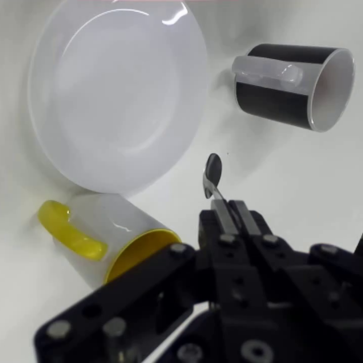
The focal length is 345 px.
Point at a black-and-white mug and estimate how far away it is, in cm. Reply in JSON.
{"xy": [277, 104], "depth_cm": 37.7}
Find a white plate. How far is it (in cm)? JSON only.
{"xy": [118, 80], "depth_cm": 30.9}
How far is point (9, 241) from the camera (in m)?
0.302
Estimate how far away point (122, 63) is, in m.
0.306
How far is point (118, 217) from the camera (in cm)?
28.9
